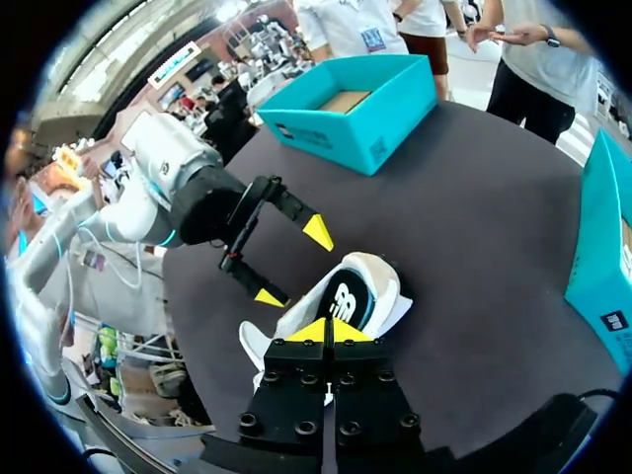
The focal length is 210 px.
Comparing point (x=368, y=333) and the open teal shoebox at (x=395, y=109), the smaller distance from the camera belongs to point (x=368, y=333).
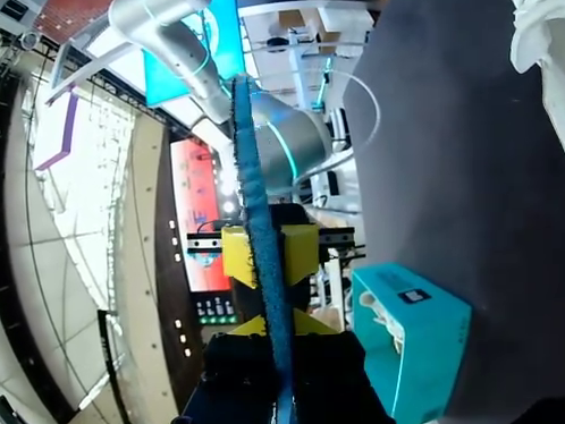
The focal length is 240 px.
Comparing point (x=86, y=164) and point (x=380, y=299), the smaller distance from the camera belongs to point (x=380, y=299).
